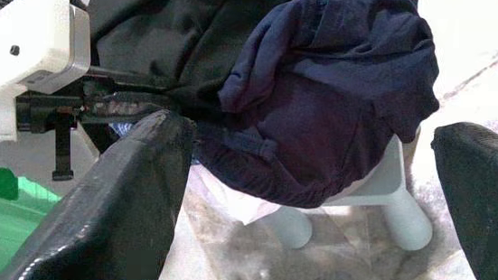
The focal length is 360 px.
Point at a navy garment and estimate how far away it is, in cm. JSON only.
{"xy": [334, 74], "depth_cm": 28.7}
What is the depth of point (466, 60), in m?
0.879
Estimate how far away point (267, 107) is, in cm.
29.4
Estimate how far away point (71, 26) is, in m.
0.160
